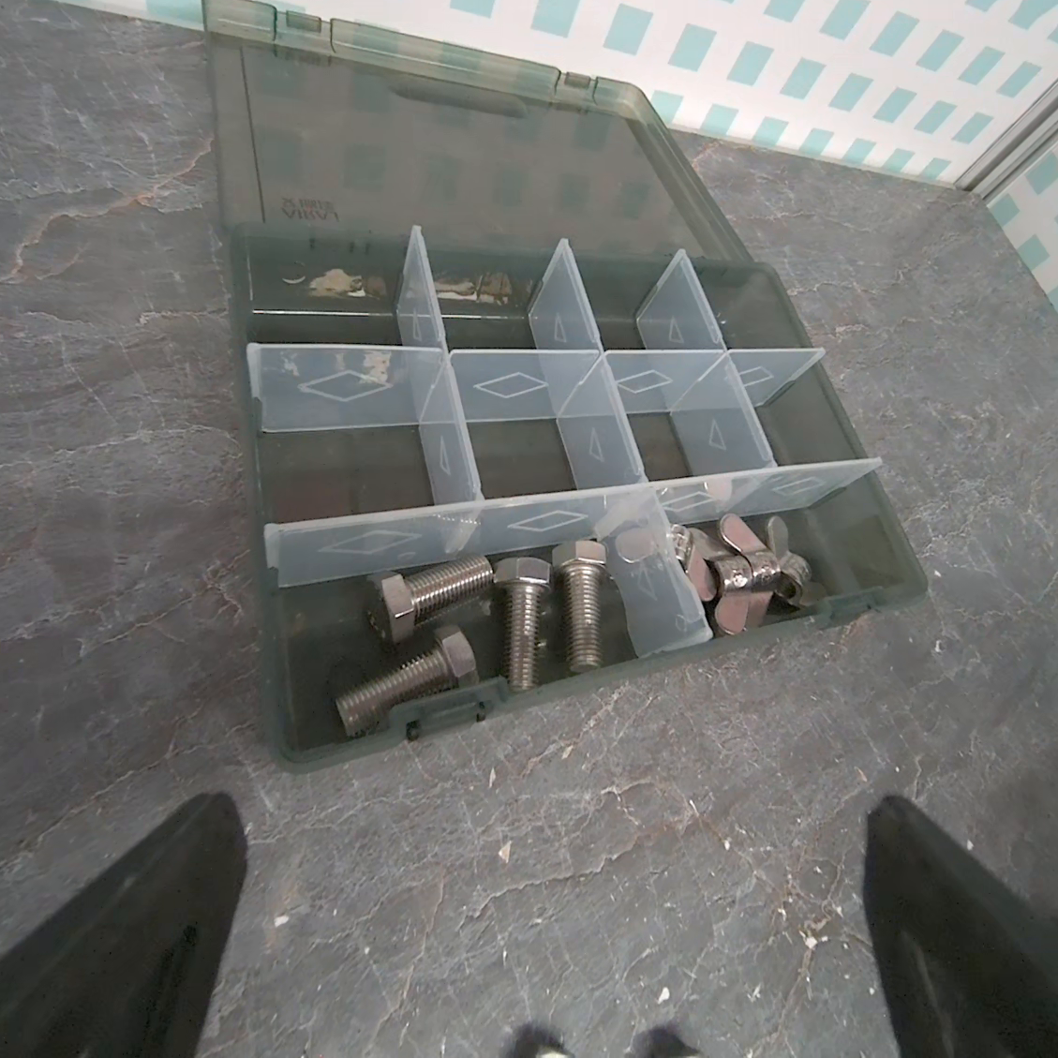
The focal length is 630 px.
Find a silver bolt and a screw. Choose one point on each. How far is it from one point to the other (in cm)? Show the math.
Silver bolt: pixel (524, 575), depth ≈ 25.5 cm
Screw: pixel (442, 669), depth ≈ 23.2 cm
Difference across the image ≈ 4.1 cm
Depth difference = 25.5 - 23.2 = 2.3 cm
Distance = sqrt(difference across the image^2 + depth difference^2) = sqrt(4.1^2 + 2.3^2) = 4.7 cm
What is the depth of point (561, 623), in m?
0.281
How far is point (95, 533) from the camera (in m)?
0.231
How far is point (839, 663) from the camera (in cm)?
32.9
